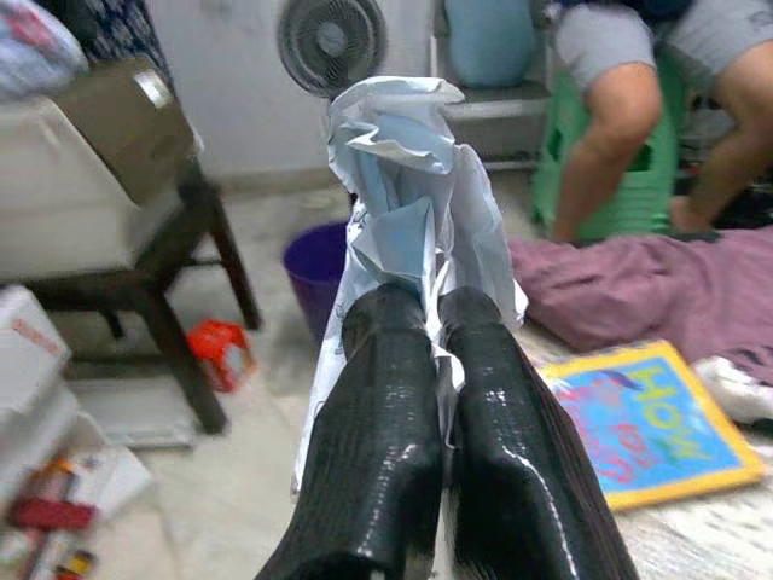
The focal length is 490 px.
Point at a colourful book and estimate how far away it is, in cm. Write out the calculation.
Pixel: (652, 423)
Endpoints: (614, 350), (692, 496)
Apparent span = sqrt((692 - 614)^2 + (496 - 350)^2) = 166 px
True span: about 16.6 cm
Depth = focal length * true span / apparent span = 490 * 16.6 / 166 = 49.0 cm
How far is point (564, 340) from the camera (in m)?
0.607
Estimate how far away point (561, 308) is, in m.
0.589
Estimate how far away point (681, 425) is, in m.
0.481
